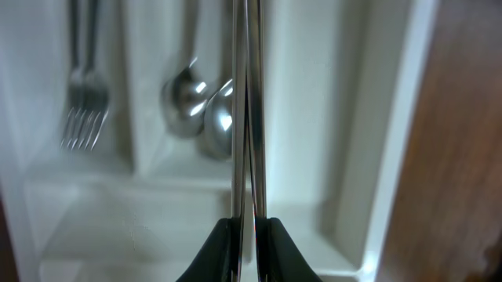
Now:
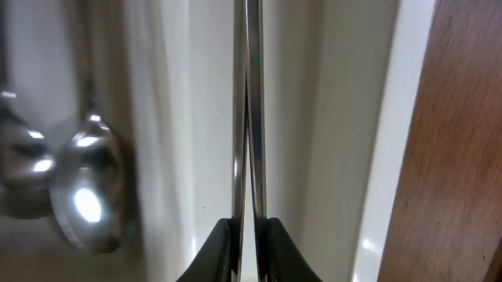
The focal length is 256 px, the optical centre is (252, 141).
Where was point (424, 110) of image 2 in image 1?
[440, 92]
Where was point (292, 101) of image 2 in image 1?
[344, 81]
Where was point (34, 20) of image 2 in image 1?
[207, 31]
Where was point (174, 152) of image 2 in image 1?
[268, 108]
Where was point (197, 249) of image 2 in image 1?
[273, 175]
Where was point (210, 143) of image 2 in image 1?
[289, 105]
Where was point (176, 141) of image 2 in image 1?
[269, 102]
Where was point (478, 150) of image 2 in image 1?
[488, 126]
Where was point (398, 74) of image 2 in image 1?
[419, 66]
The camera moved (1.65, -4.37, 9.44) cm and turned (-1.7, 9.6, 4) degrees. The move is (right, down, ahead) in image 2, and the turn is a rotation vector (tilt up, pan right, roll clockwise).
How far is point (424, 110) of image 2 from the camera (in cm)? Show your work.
In image 1: (440, 92)
Lens distortion: small
Without the rotation = (440, 92) rotated by (1.7, -9.6, -4) degrees = (378, 79)
Shift in x = 378 - 424 = -46 px
Pixels from centre = 378 - 252 = 126 px
Depth = (focal length * move right - pixels from centre * move ahead) / shift = (256 * 1.65 - 126 * 9.44) / (-46) = (422.4 - 1189.44) / (-46) = -767.04 / (-46) = 16.7 cm
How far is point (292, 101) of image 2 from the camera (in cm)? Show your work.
In image 1: (344, 81)
Lens distortion: small
Without the rotation = (344, 81) rotated by (1.7, -9.6, -4) degrees = (294, 71)
Shift in y = 71 - 101 = -30 px
Pixels from centre = 71 - 141 = -70 px
Depth = (focal length * move down - pixels from centre * move ahead) / shift = (256 * (-4.37) - (-70) * 9.44) / (-30) = (-1118.72 - (-660.8)) / (-30) = -457.92 / (-30) = 15.3 cm
